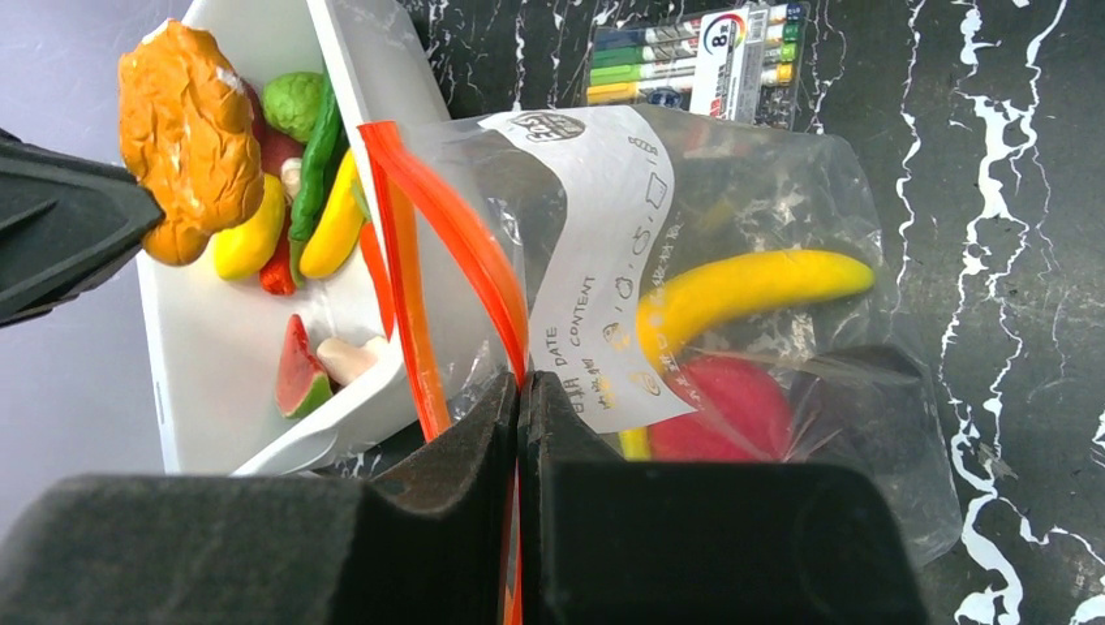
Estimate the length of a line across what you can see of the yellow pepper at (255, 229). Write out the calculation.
True size ≈ 9.9 cm
Endpoints: (219, 276), (283, 196)
Size in pixels = sqrt((283 - 219)^2 + (276 - 196)^2) = 102 px
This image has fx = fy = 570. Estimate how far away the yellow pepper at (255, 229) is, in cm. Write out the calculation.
Depth = focal length * true size / size in pixels = 570 * 9.9 / 102 = 55.3 cm
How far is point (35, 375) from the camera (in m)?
0.566
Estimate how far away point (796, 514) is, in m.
0.032
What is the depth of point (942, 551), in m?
0.275
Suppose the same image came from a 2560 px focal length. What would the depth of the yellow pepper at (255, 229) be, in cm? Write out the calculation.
Depth = focal length * true size / size in pixels = 2560 * 9.9 / 102 = 248.5 cm
